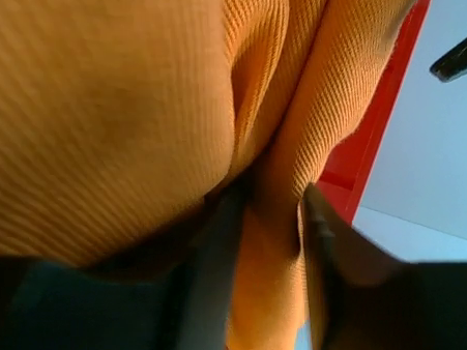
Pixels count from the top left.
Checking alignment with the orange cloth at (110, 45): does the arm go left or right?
left
